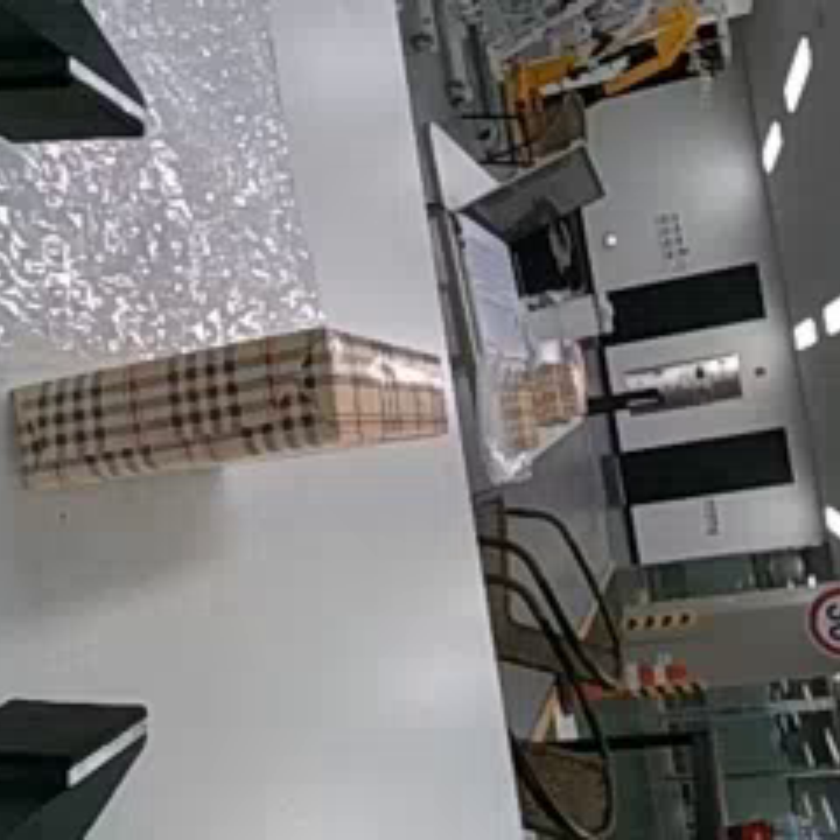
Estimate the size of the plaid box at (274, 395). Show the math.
Actual size ~ 13.8 cm
Edge pixels: (16, 430), (443, 373)
Apparent size = sqrt((443 - 16)**2 + (430 - 373)**2) = 431 px
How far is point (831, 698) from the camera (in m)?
9.40
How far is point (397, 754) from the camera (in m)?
0.46
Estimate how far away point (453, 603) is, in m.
0.60
